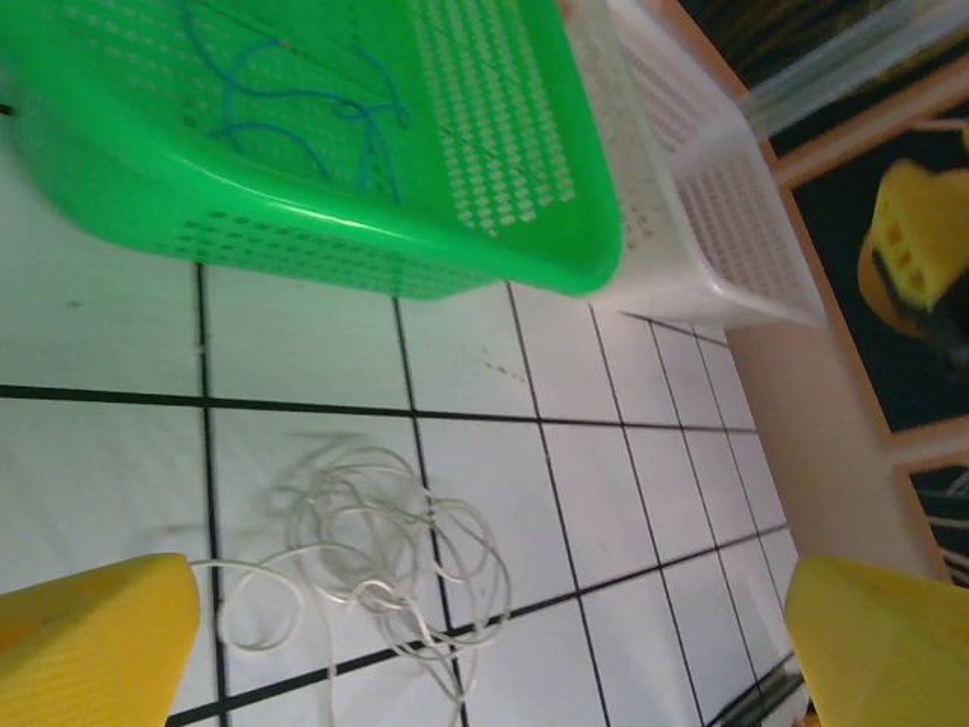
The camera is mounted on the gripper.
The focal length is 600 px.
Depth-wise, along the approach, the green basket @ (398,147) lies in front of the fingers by 293 millimeters.
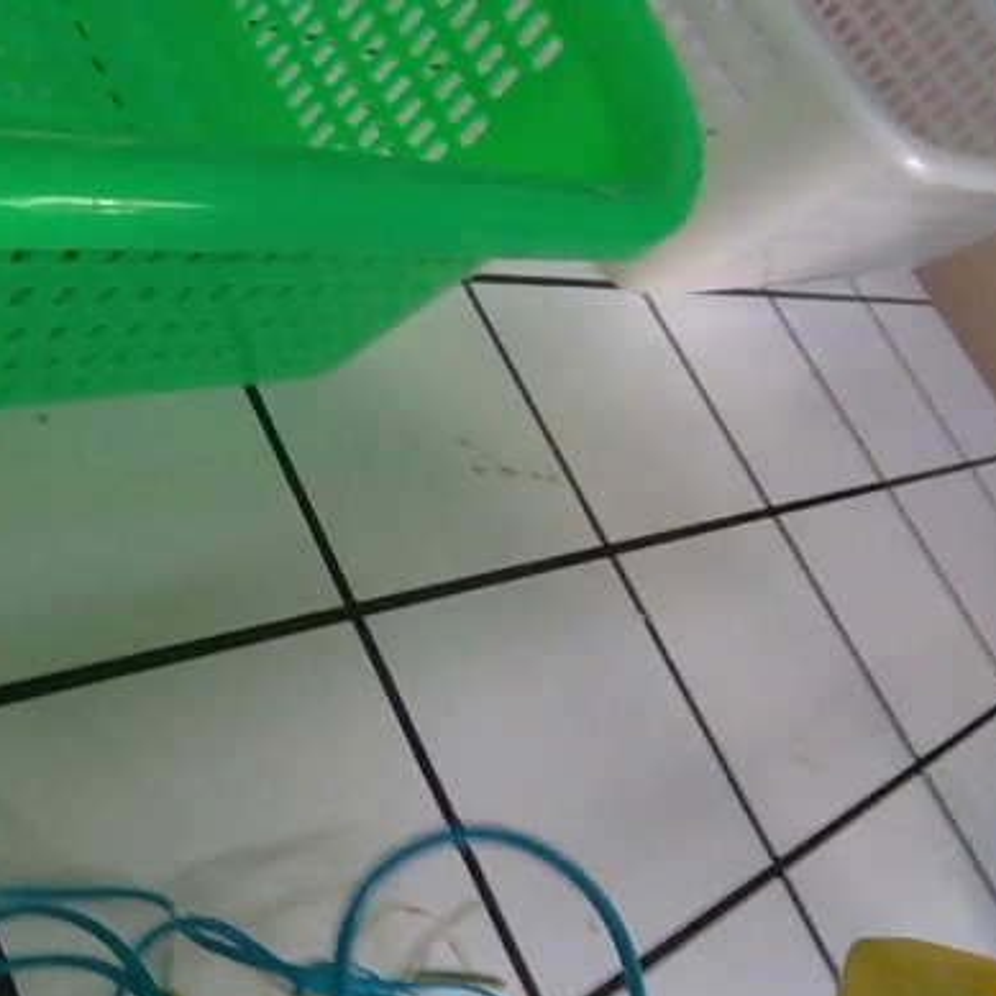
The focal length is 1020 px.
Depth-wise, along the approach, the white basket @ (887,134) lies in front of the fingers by 234 millimeters.
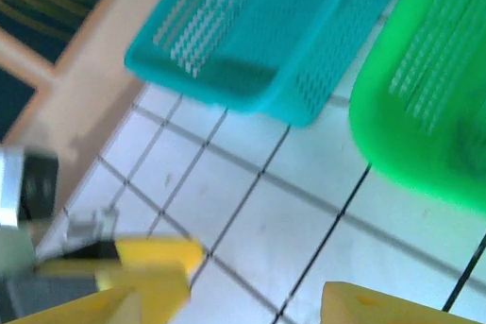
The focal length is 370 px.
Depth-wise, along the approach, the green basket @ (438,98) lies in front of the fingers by 208 millimeters.
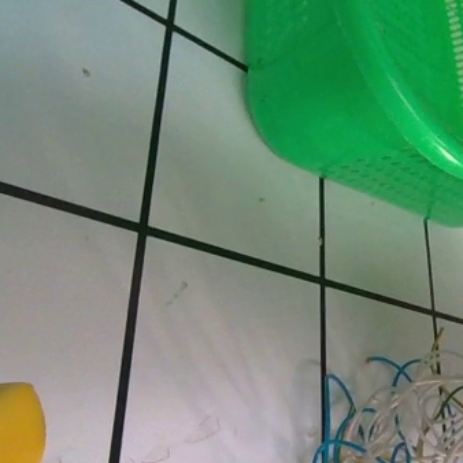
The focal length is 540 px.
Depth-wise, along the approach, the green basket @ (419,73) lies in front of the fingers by 338 millimeters.
